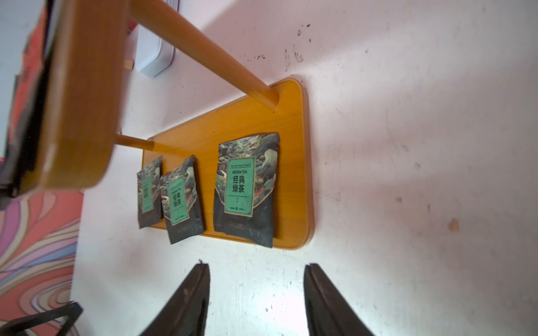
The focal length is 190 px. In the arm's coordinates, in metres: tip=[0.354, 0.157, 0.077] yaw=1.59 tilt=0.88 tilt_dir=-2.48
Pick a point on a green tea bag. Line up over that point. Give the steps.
Green tea bag: pixel (245, 181)
Where the gripper would land: (309, 252)
Gap right in the picture ≈ -0.053 m
Gap up in the picture ≈ 0.054 m
Picture right, in the arm's axes = (cos(yaw), sin(yaw)) = (cos(1.59), sin(1.59)) = (-0.019, 1.000)
Picture up, in the arm's axes = (-sin(yaw), cos(yaw)) = (-1.000, -0.019)
Move = gap right × picture right + gap up × picture up = -0.053 × (-0.019, 1.000) + 0.054 × (-1.000, -0.019) = (-0.053, -0.054) m
Goal = tip + move = (0.354, 0.157) + (-0.053, -0.054) = (0.301, 0.103) m
Distance to move = √((-0.053)² + (-0.054)²) = 0.076 m
Lined up before the move (within 0.02 m)? 0.076 ≥ 0.02, so no
